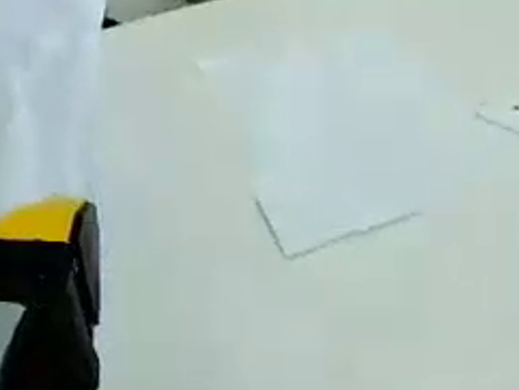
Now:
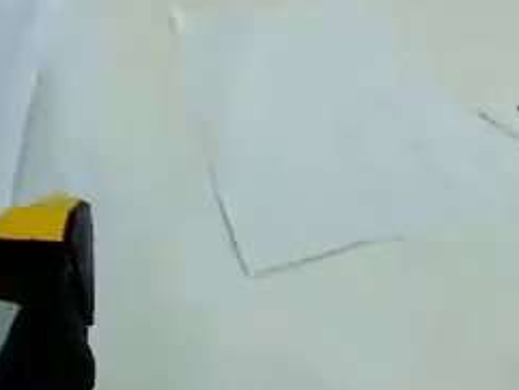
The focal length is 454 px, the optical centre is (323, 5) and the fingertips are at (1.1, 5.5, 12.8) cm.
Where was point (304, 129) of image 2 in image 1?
[327, 142]
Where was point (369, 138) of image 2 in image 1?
[384, 144]
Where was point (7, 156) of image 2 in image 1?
[65, 183]
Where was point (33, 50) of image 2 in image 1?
[80, 90]
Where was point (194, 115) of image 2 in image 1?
[229, 140]
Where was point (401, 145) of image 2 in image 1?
[412, 147]
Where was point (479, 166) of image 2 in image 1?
[481, 158]
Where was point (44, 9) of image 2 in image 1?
[85, 53]
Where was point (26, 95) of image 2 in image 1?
[78, 131]
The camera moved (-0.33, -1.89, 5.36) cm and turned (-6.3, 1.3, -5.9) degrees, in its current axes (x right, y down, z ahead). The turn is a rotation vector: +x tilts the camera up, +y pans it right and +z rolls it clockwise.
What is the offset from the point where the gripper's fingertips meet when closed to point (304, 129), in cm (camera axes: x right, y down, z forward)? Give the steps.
In image 1: (327, 142)
Lens distortion: small
Without the rotation = (327, 142) rotated by (6.3, -1.3, 5.9) degrees = (306, 88)
Parallax in y = 88 - 129 = -41 px
Pixels from centre = 88 - 5 = 83 px
Depth = (focal length · move down - pixels from centre · move ahead) / parallax = (454 · (-1.89) - 83 · 5.36) / (-41) = (-858.06 - 444.88) / (-41) = -1302.94 / (-41) = 31.8 cm
Right of the camera ≈ -1.4 cm
Down from the camera ≈ 8.9 cm
Offset = (right, down, depth) - fingertips = (-1.4, 8.9, 31.8) - (1.1, 5.5, 12.8) = (-2.5, 3.4, 19.0) cm
Between the fingers? no
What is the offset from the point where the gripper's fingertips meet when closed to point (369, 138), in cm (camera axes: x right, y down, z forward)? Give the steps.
In image 1: (384, 144)
Lens distortion: small
Without the rotation = (384, 144) rotated by (6.3, -1.3, 5.9) degrees = (360, 96)
Parallax in y = 96 - 138 = -42 px
Pixels from centre = 96 - 5 = 91 px
Depth = (focal length · move down - pixels from centre · move ahead) / parallax = (454 · (-1.89) - 91 · 5.36) / (-42) = (-858.06 - 487.76) / (-42) = -1345.82 / (-42) = 32.0 cm
Right of the camera ≈ 3.3 cm
Down from the camera ≈ 9.8 cm
Offset = (right, down, depth) - fingertips = (3.3, 9.8, 32.0) - (1.1, 5.5, 12.8) = (2.2, 4.3, 19.2) cm
Between the fingers? no
